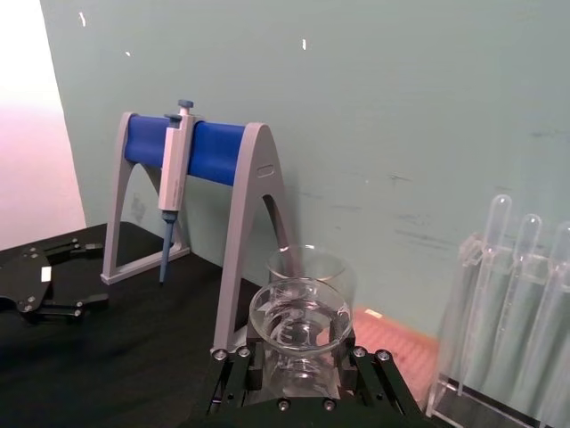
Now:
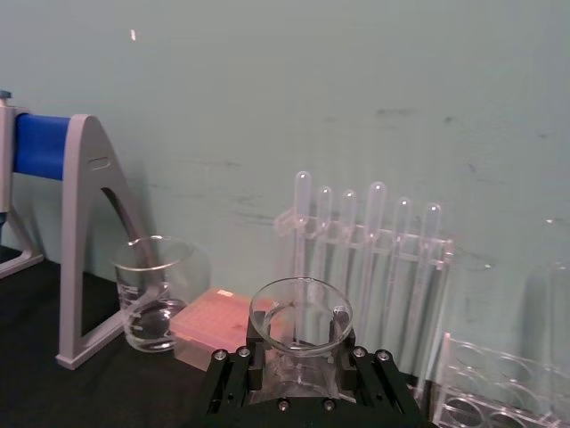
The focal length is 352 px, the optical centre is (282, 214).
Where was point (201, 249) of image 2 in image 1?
[349, 263]
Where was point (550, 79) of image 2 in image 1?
out of view
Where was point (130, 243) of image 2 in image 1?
[281, 250]
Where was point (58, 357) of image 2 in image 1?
[212, 351]
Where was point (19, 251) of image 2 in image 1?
[172, 243]
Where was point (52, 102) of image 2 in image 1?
[215, 110]
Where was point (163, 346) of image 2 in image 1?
hidden
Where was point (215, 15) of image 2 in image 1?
[401, 19]
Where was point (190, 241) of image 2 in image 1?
[337, 253]
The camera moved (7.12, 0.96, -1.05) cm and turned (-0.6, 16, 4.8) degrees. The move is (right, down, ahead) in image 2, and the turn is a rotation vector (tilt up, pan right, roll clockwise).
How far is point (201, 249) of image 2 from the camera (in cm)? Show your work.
Match in image 1: (349, 263)
Lens distortion: small
Without the rotation = (349, 263) rotated by (0.6, -16, -4.8) degrees = (254, 257)
Shift in x = 254 - 201 = 53 px
Pixels from centre = 254 - 282 = -28 px
Depth = (focal length * move right - pixels from centre * move ahead) / shift = (352 * 7.12 - (-28) * (-1.05)) / 53 = (2506.24 - 29.4) / 53 = 2476.84 / 53 = 46.7 cm
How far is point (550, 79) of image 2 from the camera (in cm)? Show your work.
Match in image 1: out of view, so can't triangulate
Depth by eye: about 26.6 cm
